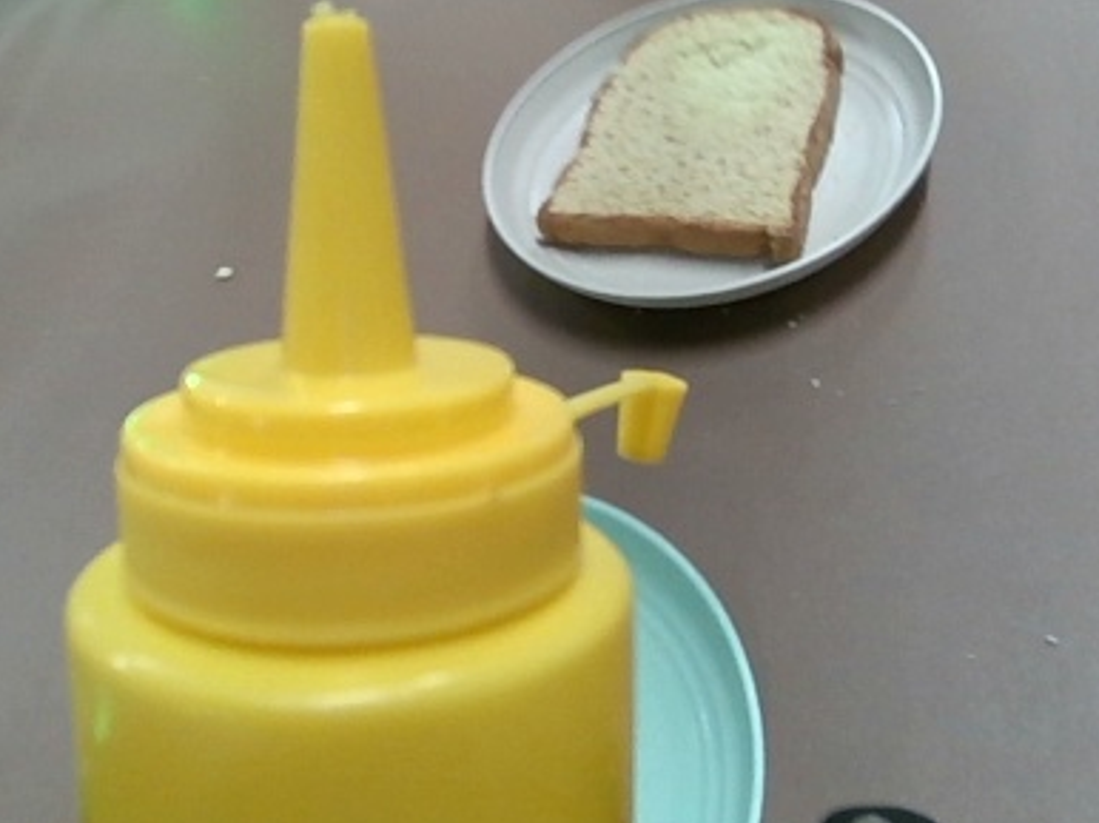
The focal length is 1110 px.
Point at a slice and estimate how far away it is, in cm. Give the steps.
Pixel: (713, 121)
Edges: (589, 120), (830, 138)
Apparent span = sqrt((830 - 589)^2 + (138 - 120)^2) = 242 px
True span ≈ 10.9 cm
Depth = focal length * true span / apparent span = 1110 * 10.9 / 242 = 50.0 cm
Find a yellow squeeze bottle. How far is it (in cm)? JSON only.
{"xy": [351, 630], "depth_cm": 8.4}
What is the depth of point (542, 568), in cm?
9.1
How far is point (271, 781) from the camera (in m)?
0.081
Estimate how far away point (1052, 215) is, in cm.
42.4
